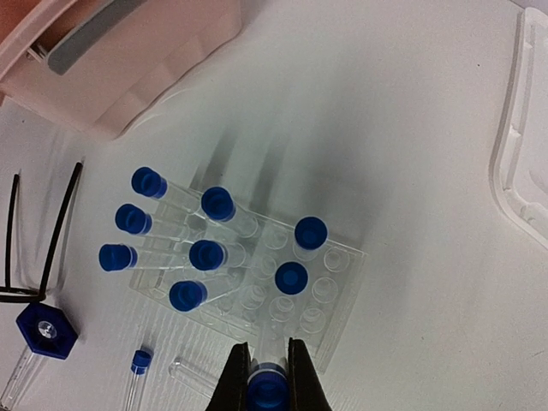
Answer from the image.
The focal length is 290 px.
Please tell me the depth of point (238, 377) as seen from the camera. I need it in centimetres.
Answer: Around 7.0 centimetres.
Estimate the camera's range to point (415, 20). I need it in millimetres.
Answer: Around 227 millimetres.
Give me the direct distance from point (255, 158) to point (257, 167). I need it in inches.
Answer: Around 0.3 inches.
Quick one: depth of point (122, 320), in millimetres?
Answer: Around 201 millimetres.
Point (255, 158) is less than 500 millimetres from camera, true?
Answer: Yep.
